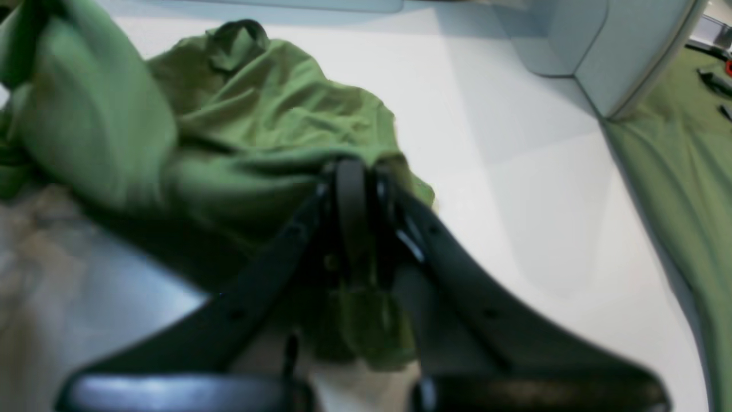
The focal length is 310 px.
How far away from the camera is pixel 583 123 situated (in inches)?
15.33

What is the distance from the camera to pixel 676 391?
8.94 inches

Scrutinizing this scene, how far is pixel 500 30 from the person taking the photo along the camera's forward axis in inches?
20.07

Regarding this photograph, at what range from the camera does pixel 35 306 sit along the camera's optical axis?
23.3 cm

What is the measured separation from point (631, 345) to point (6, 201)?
51.4 cm

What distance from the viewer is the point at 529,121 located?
38.5cm

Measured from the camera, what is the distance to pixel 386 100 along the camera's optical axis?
39.2 cm

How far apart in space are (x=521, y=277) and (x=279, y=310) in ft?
0.853

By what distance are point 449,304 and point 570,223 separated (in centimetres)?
30.3

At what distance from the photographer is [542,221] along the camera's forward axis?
0.304 meters

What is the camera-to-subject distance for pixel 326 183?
0.102m

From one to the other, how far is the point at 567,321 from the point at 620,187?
17.8 centimetres

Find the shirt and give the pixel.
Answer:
[245,131]

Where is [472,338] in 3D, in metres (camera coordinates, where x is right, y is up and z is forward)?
(0.019, -0.023, 0.055)

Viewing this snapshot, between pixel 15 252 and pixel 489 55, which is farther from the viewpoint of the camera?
pixel 489 55

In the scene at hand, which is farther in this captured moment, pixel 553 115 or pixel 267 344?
pixel 553 115

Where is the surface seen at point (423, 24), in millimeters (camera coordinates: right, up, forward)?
(92, 294, 505)

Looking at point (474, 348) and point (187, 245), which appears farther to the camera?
point (187, 245)
